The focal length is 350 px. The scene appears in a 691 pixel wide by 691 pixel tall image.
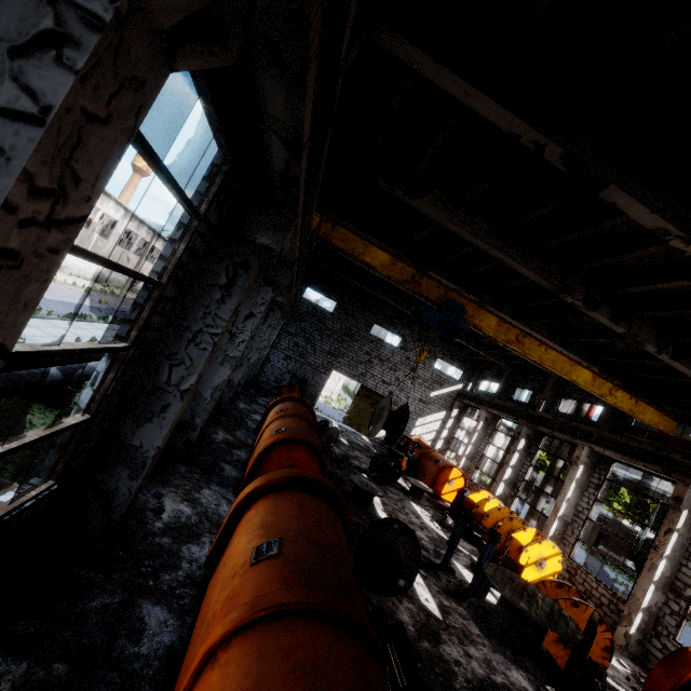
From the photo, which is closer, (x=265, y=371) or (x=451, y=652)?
(x=451, y=652)

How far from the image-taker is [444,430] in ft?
98.4

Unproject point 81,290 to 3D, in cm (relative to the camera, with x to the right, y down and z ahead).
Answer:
(-2447, -505, 3203)

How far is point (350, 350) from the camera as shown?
94.9ft

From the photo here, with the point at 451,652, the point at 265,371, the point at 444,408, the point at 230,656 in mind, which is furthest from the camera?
the point at 444,408

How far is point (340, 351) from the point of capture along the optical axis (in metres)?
28.8

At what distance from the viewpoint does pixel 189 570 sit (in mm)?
6297

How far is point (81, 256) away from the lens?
2.92m

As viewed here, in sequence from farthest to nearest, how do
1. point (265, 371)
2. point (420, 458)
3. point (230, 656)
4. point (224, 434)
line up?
point (265, 371), point (420, 458), point (224, 434), point (230, 656)

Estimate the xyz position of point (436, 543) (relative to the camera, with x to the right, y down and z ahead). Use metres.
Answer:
(3.63, 7.88, 13.73)

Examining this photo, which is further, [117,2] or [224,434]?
[224,434]

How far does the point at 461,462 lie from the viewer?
25688mm

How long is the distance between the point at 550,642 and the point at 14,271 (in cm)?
1304

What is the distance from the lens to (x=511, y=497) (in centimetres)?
2095

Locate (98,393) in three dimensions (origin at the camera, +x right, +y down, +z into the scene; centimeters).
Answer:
(-333, 65, 466)

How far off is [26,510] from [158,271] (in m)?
3.33

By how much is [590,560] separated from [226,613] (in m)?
35.5

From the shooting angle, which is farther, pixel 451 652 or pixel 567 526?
pixel 567 526

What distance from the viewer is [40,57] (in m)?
1.14

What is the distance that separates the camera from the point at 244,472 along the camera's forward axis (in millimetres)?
11039

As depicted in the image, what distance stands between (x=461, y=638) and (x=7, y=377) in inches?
485

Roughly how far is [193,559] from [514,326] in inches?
476

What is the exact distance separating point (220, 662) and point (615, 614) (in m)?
17.4
